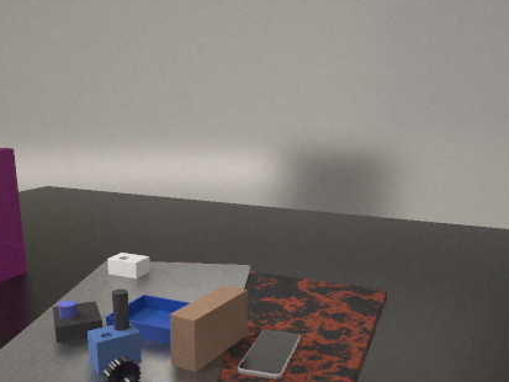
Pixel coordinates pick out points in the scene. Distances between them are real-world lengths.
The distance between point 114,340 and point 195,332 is 4.8 inches.
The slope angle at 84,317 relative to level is 3 degrees.
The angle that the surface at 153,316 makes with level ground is 1 degree.
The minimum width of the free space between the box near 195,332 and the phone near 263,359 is 0.9 inches.
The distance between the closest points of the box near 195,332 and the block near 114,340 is 1.9 inches.
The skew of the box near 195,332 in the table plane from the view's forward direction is 31 degrees.
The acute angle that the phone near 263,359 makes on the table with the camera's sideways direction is 72 degrees.
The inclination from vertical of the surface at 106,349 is 0 degrees.
